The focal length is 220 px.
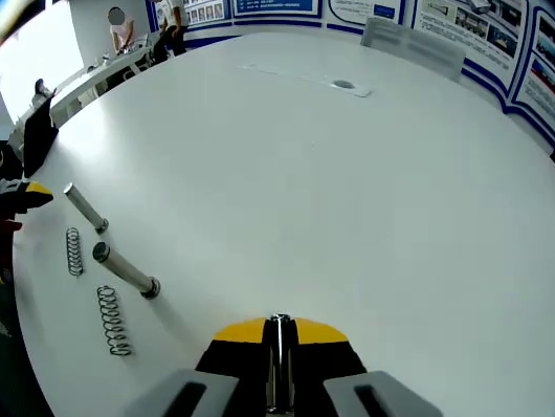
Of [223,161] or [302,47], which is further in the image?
[302,47]

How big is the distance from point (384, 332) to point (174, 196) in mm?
196

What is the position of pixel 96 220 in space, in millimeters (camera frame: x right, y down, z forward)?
(-167, 9, 154)

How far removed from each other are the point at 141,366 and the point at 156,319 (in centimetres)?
3.7

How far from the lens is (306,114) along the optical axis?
26.2 centimetres

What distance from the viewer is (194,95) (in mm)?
325

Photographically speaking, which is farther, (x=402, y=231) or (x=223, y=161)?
(x=223, y=161)

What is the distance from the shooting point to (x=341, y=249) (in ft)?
0.484

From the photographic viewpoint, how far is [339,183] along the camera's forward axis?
18.6cm

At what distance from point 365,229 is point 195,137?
0.209m

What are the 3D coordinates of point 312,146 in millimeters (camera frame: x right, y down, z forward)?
(36, -64, 219)

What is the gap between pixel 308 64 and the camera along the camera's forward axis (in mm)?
418

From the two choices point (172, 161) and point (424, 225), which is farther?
point (172, 161)

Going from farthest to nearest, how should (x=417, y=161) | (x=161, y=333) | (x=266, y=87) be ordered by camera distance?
(x=266, y=87) > (x=417, y=161) > (x=161, y=333)

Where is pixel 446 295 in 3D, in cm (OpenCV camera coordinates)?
(12.5, 6.3, 11.8)

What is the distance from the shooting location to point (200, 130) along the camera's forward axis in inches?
9.79

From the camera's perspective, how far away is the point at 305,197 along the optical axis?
0.177 metres

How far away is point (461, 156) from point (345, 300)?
0.870 feet

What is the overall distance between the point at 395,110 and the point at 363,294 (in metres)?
0.289

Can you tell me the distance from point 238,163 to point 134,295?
147 millimetres

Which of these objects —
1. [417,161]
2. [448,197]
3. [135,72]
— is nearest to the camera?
[448,197]

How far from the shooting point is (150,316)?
118 mm

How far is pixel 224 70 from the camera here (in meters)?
0.407
